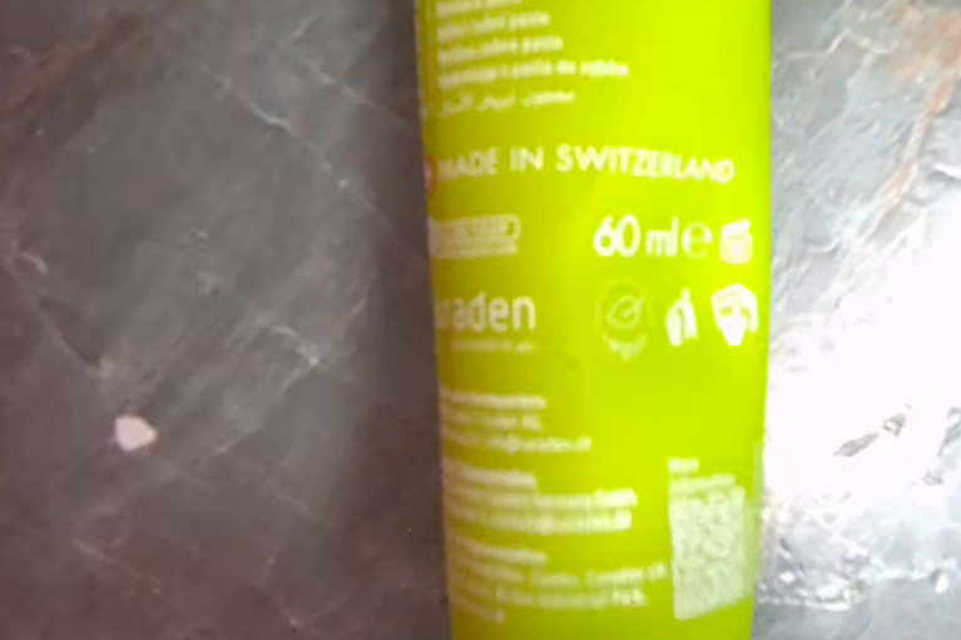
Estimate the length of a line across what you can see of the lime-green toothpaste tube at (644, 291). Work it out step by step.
Real span: about 3.2 cm
Edges: (435, 303), (768, 284)
Span in pixels = sqrt((768 - 435)^2 + (303 - 284)^2) = 334 px
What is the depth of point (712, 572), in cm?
7.6
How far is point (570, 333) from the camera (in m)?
0.073
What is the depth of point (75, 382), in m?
0.100
